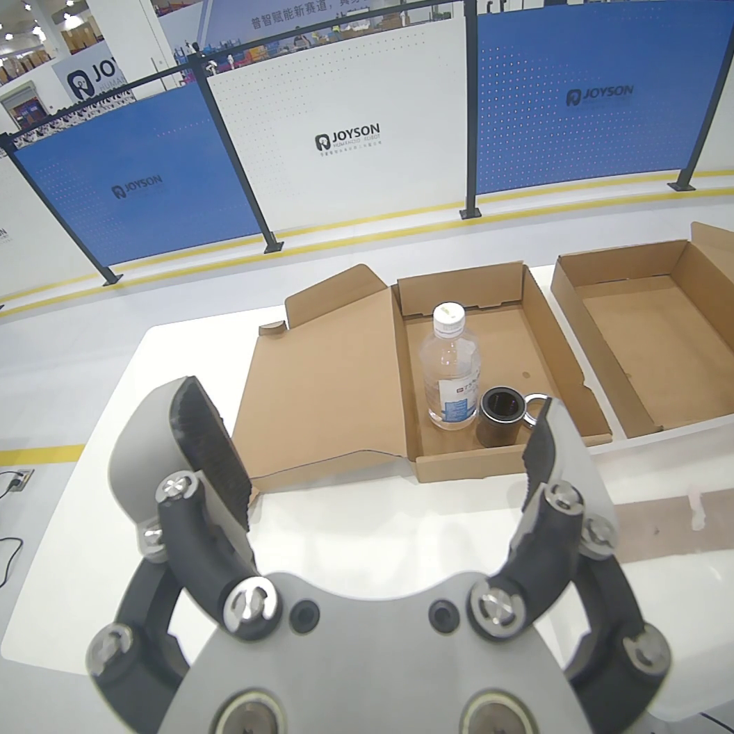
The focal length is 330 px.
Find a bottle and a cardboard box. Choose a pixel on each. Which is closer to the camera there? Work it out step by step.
Bottle: at (450, 352), depth ~ 33.9 cm
Cardboard box: at (333, 398), depth ~ 46.0 cm
Comparison: 33.9 < 46.0
Closer to the camera: bottle
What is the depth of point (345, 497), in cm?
41.7
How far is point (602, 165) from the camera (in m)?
2.111
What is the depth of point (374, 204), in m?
2.361
